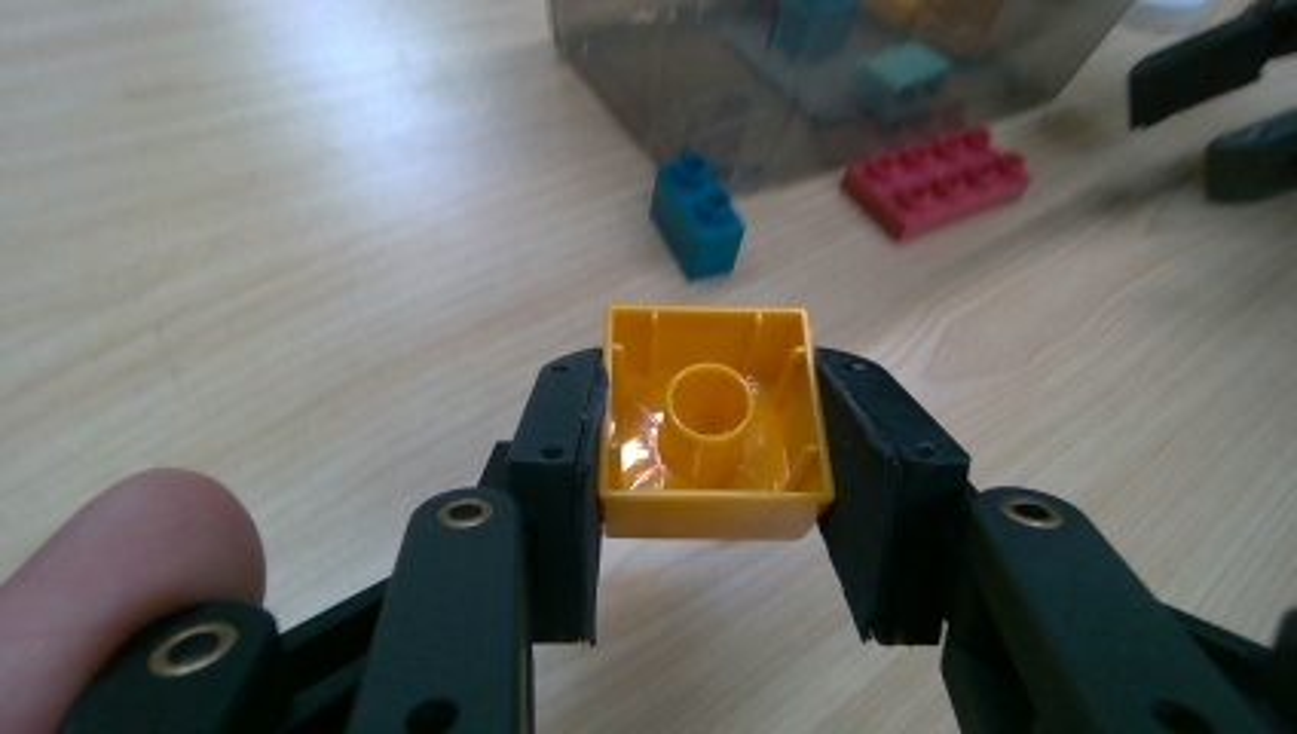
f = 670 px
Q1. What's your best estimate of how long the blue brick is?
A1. ~3.8 cm.

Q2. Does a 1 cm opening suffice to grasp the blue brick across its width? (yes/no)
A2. No.

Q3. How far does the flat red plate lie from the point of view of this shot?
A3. ~22.6 cm.

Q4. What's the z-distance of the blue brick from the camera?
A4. ~19.0 cm.

